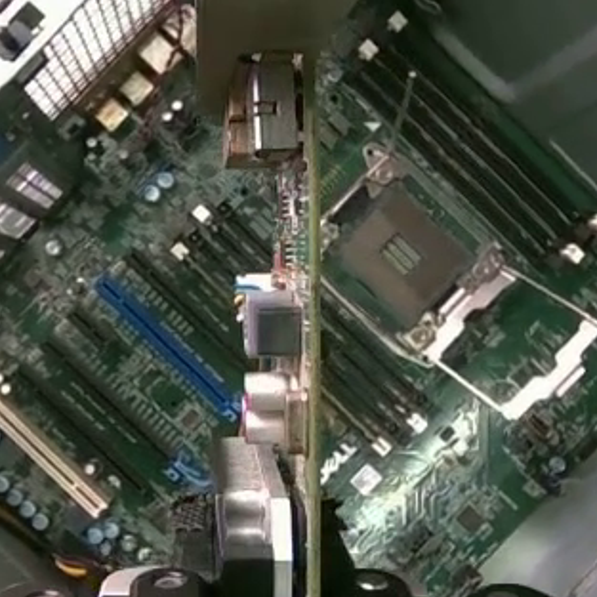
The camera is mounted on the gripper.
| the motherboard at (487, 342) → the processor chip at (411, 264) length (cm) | 5.7 |
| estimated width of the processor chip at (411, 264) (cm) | 5.7 |
